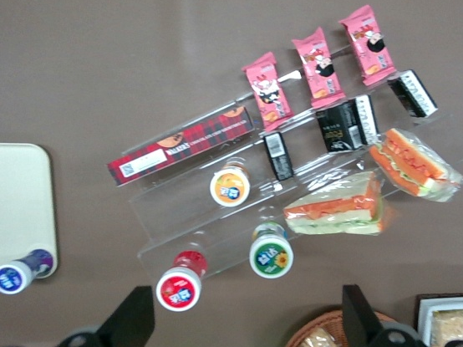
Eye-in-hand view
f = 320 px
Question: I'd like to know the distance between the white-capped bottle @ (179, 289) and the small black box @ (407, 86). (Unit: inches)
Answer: 17

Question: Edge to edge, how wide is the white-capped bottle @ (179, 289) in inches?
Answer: 2

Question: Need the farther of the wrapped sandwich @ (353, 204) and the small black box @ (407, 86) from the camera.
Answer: small black box

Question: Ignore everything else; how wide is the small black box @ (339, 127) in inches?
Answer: 2

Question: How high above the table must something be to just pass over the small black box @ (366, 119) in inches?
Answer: 6

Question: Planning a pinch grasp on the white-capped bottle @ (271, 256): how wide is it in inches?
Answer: 2

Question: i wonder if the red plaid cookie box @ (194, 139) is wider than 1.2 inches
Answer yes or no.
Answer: Yes.

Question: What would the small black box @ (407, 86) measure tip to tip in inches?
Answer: 3

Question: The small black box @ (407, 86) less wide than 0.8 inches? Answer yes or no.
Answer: No.

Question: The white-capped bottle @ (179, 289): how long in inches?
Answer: 4

